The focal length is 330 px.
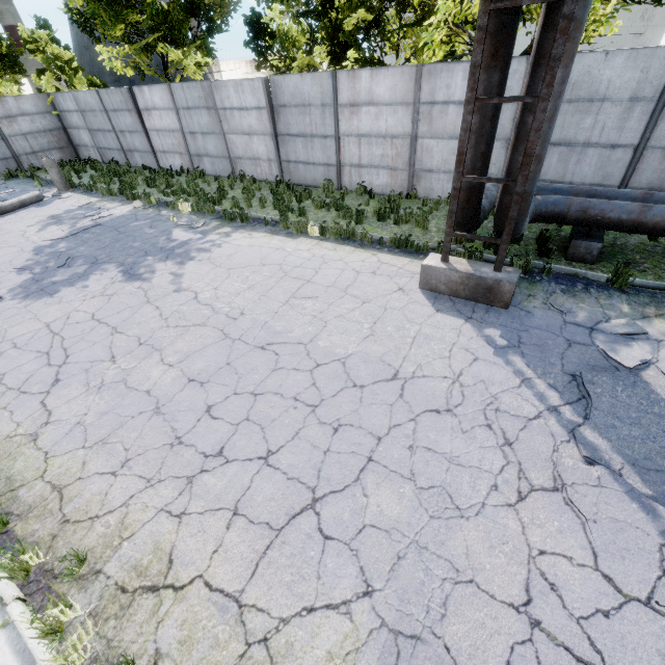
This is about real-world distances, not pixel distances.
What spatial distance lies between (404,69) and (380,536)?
1189 centimetres

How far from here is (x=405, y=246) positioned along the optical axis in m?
8.63

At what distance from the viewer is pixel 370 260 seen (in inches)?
326

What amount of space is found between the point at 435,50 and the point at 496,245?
26.5 feet

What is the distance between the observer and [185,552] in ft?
11.2

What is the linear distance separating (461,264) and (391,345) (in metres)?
2.37

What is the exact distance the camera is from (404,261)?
812cm

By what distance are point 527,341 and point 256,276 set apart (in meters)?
5.83

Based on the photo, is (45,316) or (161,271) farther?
(161,271)

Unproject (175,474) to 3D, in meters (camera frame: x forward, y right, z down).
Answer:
(4.10, -1.94, 1.75)

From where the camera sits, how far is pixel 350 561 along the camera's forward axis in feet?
10.7

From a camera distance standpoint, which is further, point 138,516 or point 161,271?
point 161,271

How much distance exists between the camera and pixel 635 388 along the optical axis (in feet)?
15.0

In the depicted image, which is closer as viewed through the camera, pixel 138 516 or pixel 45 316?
pixel 138 516

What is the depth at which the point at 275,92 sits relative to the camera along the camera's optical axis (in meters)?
12.4

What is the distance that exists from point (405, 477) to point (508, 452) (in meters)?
1.32

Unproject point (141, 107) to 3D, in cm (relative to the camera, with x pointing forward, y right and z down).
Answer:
(1648, -945, -1115)

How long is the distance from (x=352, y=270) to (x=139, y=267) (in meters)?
5.65

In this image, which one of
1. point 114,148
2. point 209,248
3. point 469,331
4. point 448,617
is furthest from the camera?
point 114,148

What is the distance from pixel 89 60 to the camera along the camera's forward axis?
7900cm

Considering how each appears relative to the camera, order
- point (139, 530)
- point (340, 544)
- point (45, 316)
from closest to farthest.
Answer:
point (340, 544) → point (139, 530) → point (45, 316)

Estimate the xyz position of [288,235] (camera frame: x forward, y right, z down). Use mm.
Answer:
(9891, -1314, -2890)

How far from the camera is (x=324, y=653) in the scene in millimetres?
2758
